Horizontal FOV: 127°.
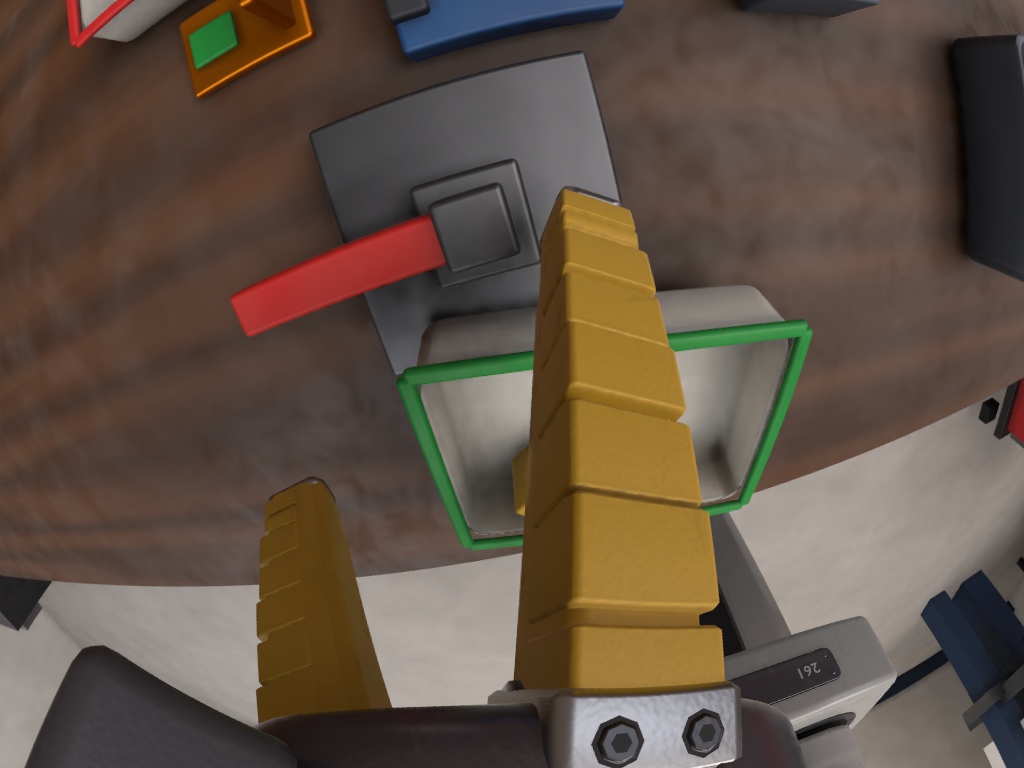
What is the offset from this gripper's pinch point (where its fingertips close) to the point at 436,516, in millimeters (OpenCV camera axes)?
(-37, 50, 95)

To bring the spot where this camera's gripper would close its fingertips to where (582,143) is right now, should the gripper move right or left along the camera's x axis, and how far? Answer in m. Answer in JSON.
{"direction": "right", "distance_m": 0.027}

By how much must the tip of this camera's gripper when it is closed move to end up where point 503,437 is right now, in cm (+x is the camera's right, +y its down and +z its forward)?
(-0.1, 0.3, 5.9)

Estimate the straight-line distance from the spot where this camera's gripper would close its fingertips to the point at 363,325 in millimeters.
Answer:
88

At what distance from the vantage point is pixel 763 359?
15.8 cm

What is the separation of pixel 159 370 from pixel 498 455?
0.183m

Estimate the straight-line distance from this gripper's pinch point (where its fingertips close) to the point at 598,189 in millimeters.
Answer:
93

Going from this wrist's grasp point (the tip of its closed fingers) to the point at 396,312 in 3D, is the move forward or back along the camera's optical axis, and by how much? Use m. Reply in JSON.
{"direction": "forward", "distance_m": 0.026}

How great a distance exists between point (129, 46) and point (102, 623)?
11.684ft

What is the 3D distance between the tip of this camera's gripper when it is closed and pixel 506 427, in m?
0.055

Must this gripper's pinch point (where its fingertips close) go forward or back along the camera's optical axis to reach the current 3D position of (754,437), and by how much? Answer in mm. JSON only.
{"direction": "forward", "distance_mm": 33}

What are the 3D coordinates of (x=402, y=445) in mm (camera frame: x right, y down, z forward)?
(-52, 29, 214)

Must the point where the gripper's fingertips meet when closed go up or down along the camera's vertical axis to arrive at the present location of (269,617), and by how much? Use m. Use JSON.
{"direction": "down", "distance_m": 0.034}

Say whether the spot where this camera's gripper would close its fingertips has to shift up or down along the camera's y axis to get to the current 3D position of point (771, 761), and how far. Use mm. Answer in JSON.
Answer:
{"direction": "down", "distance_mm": 18}

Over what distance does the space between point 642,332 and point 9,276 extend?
353 mm

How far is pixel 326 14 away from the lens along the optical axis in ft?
0.415

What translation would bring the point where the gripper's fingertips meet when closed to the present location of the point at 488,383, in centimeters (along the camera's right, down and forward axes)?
(-0.6, -2.1, 3.9)

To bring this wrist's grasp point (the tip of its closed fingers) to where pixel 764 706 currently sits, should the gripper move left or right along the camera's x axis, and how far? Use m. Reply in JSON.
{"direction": "right", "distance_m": 0.032}

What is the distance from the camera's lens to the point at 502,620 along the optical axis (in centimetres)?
161.4

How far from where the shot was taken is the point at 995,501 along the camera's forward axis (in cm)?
157.4
